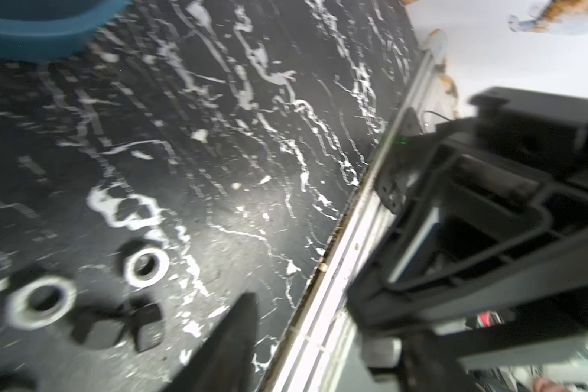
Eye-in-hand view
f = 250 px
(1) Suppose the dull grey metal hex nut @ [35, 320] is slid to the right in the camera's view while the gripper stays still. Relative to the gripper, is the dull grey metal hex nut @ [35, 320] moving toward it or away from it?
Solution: toward it
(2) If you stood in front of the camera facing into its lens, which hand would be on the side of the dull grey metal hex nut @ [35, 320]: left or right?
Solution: right
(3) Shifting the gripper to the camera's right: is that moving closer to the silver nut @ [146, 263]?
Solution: no
